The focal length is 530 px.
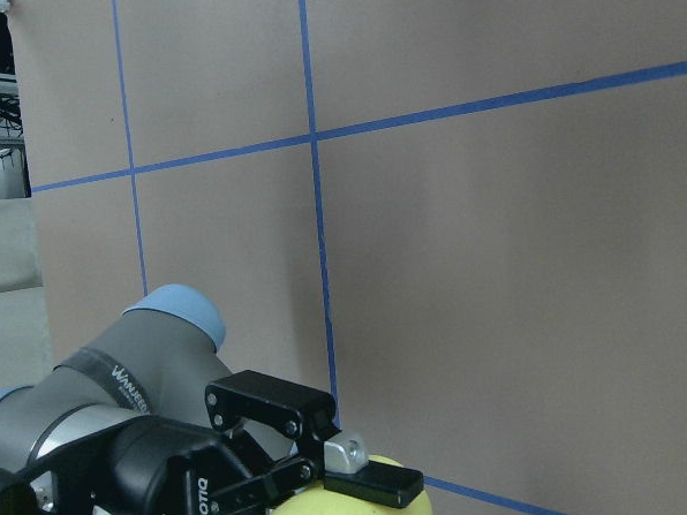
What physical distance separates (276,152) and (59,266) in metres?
0.666

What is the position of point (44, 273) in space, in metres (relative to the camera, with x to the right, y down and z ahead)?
(-0.640, 0.034, 1.140)

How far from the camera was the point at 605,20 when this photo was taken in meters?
0.433

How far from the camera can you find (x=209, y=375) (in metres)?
0.408

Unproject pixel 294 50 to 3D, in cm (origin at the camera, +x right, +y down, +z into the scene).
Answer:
(-5.9, -25.0, 63.8)

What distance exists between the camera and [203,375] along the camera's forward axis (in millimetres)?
407

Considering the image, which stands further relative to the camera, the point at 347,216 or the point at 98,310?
the point at 98,310

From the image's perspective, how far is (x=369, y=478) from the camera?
226mm

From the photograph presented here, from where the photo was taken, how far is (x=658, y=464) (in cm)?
45.2

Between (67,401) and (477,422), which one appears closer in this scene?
(67,401)

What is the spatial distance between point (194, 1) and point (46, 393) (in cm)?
58.5

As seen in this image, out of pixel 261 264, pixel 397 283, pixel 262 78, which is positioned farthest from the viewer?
pixel 261 264

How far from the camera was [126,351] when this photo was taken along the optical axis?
402mm

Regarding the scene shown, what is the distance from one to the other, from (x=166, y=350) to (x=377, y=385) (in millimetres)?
289

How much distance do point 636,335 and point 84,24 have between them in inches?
37.85

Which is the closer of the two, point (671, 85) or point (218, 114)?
point (671, 85)

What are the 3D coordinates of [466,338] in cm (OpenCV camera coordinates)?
(12.7, 8.3, 54.9)

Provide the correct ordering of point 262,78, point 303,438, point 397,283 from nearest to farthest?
point 303,438, point 397,283, point 262,78

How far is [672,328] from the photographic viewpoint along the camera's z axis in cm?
43.2

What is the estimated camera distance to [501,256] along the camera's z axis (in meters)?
0.514

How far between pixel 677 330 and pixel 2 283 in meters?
1.756

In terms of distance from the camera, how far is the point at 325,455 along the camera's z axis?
0.235 metres

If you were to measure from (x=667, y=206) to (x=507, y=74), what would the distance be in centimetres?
18.0
